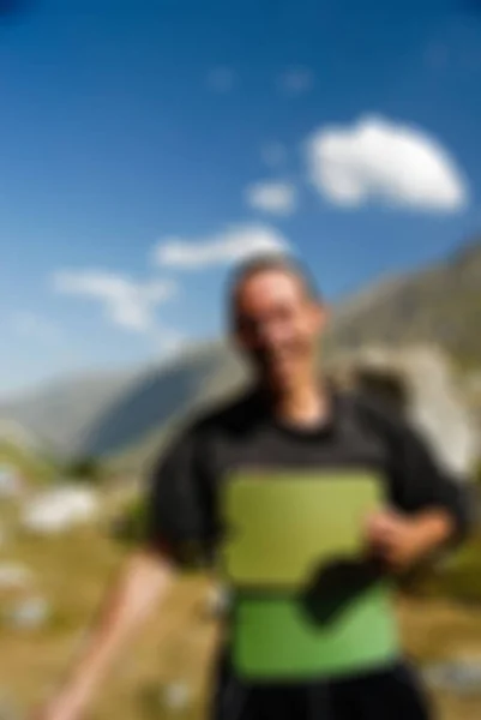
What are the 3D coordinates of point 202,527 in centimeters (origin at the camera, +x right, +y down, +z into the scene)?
(-8, 37, 217)

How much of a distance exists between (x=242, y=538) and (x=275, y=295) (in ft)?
1.74

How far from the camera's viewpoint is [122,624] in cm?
214

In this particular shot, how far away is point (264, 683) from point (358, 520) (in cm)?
40

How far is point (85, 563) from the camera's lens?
1672 cm

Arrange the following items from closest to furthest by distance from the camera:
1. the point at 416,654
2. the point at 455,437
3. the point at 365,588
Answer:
the point at 365,588, the point at 416,654, the point at 455,437

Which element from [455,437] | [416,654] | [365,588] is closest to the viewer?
[365,588]

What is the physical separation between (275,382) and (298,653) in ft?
1.89

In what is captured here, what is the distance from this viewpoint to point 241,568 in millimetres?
2135

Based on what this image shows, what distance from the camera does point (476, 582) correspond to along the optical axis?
13578 mm

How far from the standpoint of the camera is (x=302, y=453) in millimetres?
2146

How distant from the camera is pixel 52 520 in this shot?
63.3ft

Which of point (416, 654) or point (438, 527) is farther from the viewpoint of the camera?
point (416, 654)

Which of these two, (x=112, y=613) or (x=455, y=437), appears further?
(x=455, y=437)

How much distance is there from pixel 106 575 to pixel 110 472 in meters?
9.56

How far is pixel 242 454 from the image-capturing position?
85.3 inches

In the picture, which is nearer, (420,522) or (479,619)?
(420,522)

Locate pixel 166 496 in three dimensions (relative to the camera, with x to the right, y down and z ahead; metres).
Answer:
(-0.16, 0.30, 2.16)

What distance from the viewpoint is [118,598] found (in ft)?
7.10

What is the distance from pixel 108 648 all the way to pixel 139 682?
818 centimetres

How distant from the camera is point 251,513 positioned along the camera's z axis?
2129mm

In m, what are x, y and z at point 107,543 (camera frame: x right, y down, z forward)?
(-2.45, 3.36, 18.23)

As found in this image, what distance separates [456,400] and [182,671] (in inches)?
529
